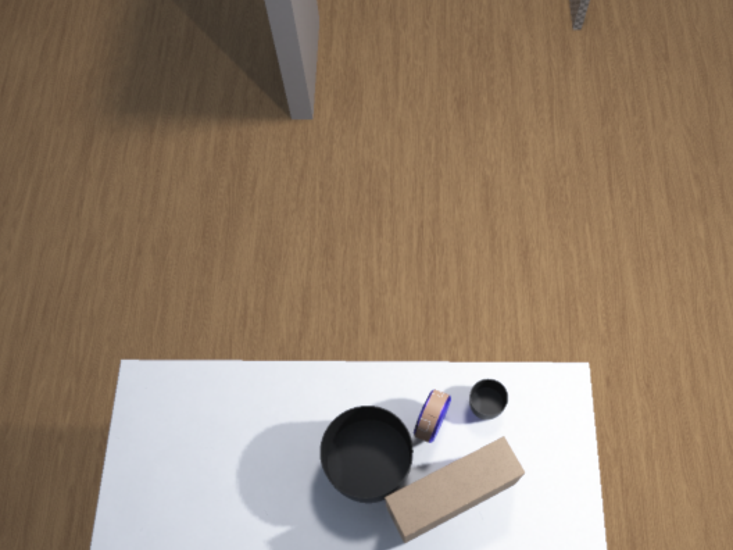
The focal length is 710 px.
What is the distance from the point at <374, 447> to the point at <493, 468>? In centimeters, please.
21.8 cm.
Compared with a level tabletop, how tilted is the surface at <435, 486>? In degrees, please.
0°.
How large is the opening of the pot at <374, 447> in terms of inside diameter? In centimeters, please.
14.3 cm.
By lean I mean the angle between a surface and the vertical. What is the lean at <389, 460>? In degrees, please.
90°.
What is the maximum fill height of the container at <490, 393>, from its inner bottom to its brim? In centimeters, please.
3.8 cm.
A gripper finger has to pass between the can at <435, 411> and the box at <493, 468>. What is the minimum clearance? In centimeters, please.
5.3 cm.
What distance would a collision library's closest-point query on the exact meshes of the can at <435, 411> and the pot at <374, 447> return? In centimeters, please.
0.9 cm.
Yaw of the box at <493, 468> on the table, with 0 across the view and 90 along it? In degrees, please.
26°.
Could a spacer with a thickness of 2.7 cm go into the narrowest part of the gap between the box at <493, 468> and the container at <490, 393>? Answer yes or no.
Yes.
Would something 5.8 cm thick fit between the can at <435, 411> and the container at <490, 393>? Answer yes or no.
No.
